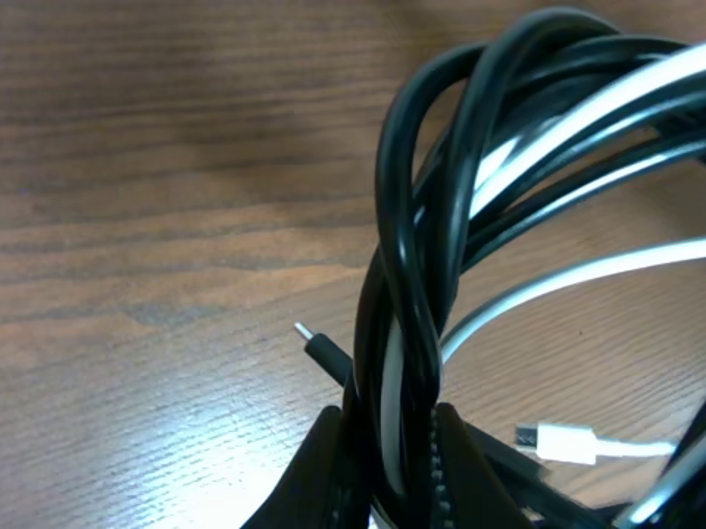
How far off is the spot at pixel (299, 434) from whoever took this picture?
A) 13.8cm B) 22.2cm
B) 22.2cm
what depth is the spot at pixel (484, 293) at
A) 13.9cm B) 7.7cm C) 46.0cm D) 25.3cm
D) 25.3cm
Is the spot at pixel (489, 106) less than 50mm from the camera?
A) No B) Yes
A) No
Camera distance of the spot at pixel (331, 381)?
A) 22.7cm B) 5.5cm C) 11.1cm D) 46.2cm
A) 22.7cm
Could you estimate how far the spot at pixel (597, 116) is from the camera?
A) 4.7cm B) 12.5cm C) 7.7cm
C) 7.7cm
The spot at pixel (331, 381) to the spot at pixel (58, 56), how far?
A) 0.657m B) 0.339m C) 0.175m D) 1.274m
C) 0.175m
